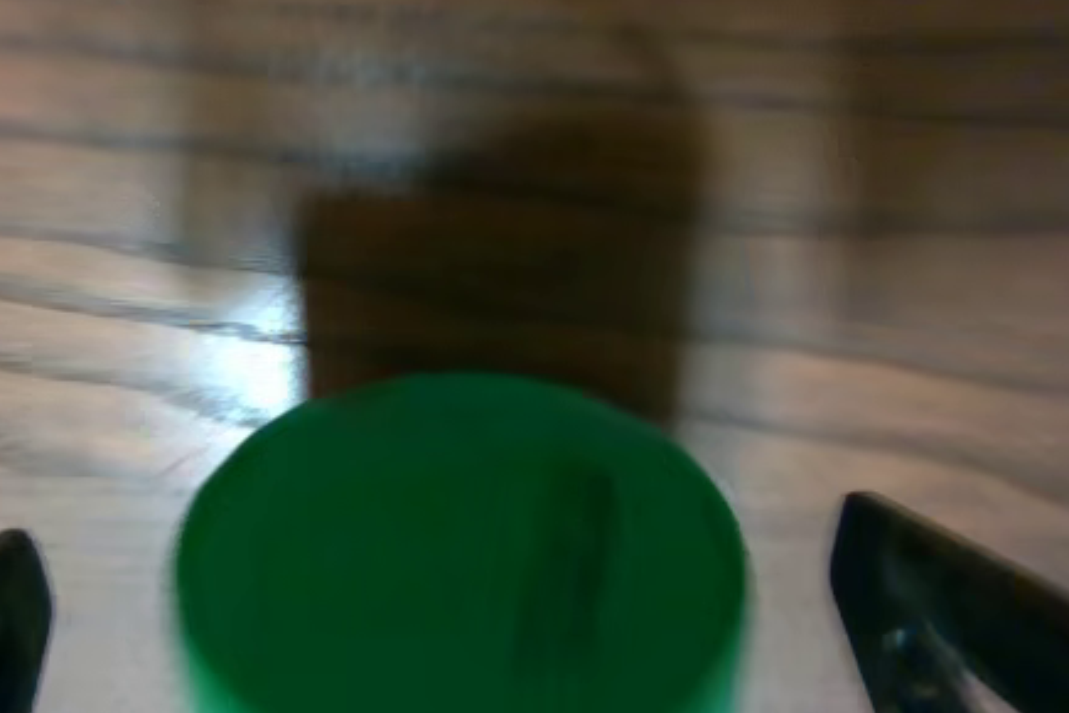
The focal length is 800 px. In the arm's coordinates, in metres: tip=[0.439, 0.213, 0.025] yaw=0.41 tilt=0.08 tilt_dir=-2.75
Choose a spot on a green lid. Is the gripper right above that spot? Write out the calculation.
Green lid: at (460, 569)
Where the gripper would land: (416, 579)
Error right in the image ≈ 0.006 m
Error up in the image ≈ 0.009 m
Image right, in the arm's axes = (cos(yaw), sin(yaw)) = (cos(0.41), sin(0.41)) = (0.917, 0.399)
Image up, in the arm's axes = (-sin(yaw), cos(yaw)) = (-0.399, 0.917)
Move = error right · image right + error up · image up = 0.006 · (0.917, 0.399) + 0.009 · (-0.399, 0.917) = (0.002, 0.011) m
Goal = tip + move = (0.439, 0.213) + (0.002, 0.011) = (0.441, 0.224) m
Length of the move = √(0.002² + 0.011²) = 0.011 m
Lined up (within 0.02 m)? 0.011 < 0.02, so yes
